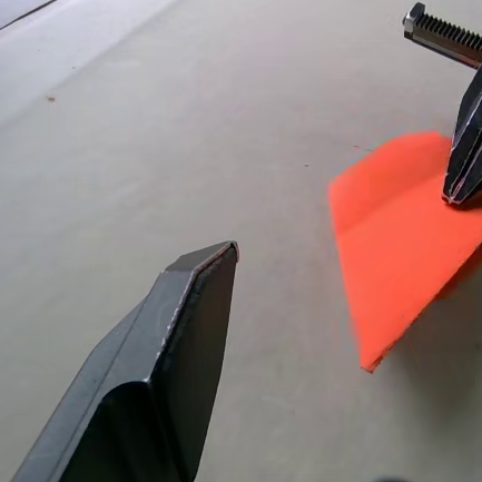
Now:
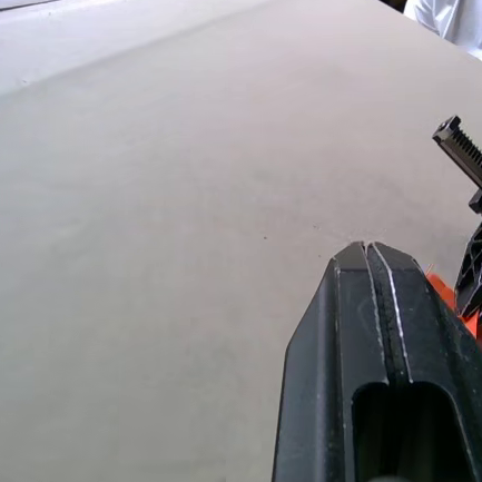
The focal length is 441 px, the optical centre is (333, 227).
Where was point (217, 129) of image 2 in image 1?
[248, 71]
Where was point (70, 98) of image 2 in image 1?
[115, 71]
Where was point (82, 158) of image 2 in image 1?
[133, 123]
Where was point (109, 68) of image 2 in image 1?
[144, 34]
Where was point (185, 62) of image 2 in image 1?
[212, 12]
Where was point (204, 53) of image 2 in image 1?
out of view
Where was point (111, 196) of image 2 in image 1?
[160, 151]
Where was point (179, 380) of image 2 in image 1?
hidden
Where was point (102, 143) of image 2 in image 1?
[147, 105]
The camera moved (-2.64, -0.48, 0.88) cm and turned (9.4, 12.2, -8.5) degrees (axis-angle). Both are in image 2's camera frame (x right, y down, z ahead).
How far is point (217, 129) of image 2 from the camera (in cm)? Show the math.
In image 1: (248, 71)
Lens distortion: small
Corrected for the turn = (248, 71) rotated by (-9.4, -12.2, 8.5) degrees = (171, 124)
Parallax in x = 171 - 217 = -46 px
Pixels from centre = 171 - 333 = -162 px
Depth = (focal length × move right - pixels from centre × move ahead) / parallax = (441 × (-2.64) - (-162) × 0.88) / (-46) = (-1164.24 - (-142.56)) / (-46) = -1021.68 / (-46) = 22.2 cm
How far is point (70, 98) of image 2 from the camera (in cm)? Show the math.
In image 1: (115, 71)
Lens distortion: small
Corrected for the turn = (115, 71) rotated by (-9.4, -12.2, 8.5) degrees = (23, 94)
Parallax in x = 23 - 70 = -47 px
Pixels from centre = 23 - 333 = -310 px
Depth = (focal length × move right - pixels from centre × move ahead) / parallax = (441 × (-2.64) - (-310) × 0.88) / (-47) = (-1164.24 - (-272.8)) / (-47) = -891.44 / (-47) = 19.0 cm
